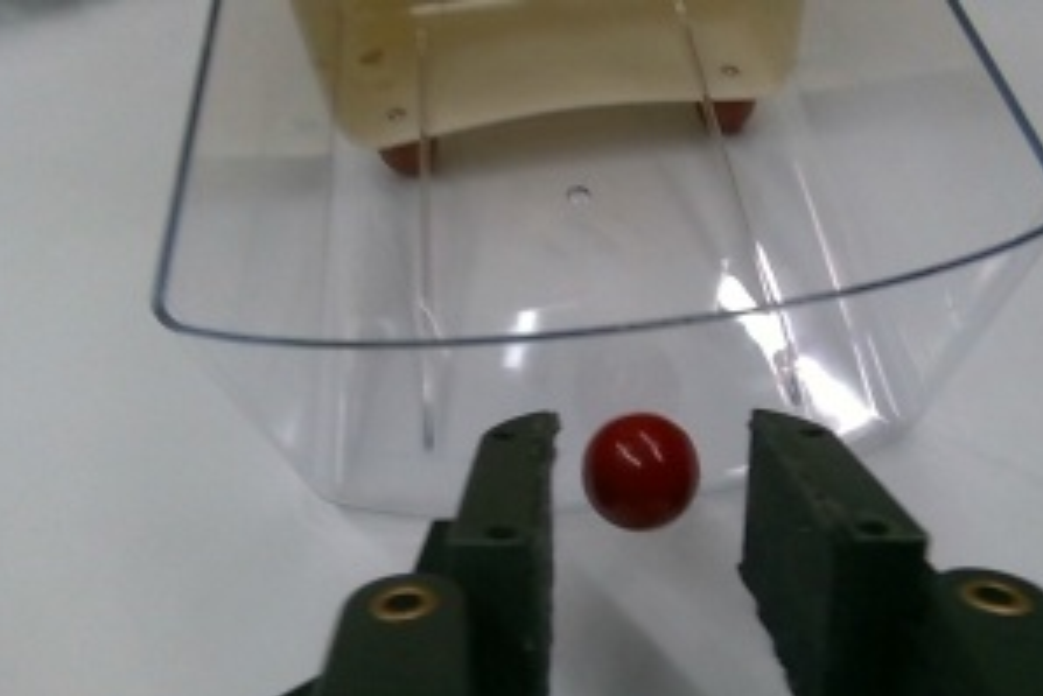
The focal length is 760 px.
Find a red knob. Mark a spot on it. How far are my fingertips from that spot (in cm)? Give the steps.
Where the fingertips would meet: at (646, 463), depth ≈ 11.2 cm
Red knob: at (638, 470), depth ≈ 8.8 cm
Ahead = object depth - fingertip depth = 8.8 - 11.2 = -2.4 cm
Right of the fingertips ≈ -0.3 cm
Down from the fingertips ≈ -0.1 cm
Total distance = √(ahead² + right² + down²) = √((-2.4)² + (-0.3)² + (-0.1)²) = 2.4 cm
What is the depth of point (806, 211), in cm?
19.9
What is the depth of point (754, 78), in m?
0.21
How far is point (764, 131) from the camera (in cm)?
22.4
